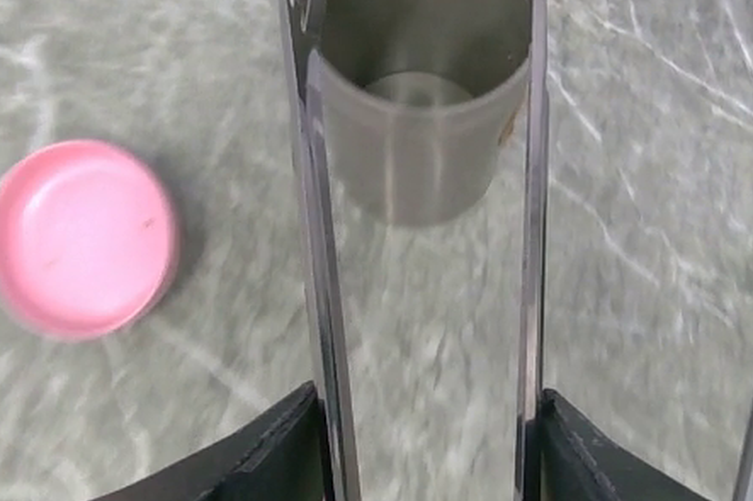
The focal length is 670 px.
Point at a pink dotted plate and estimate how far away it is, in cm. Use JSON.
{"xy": [80, 226], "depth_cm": 39.7}
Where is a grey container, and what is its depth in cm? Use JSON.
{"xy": [429, 17], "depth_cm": 37.8}
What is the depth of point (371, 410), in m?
0.404
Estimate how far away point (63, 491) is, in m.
0.381
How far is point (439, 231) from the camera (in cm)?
42.6
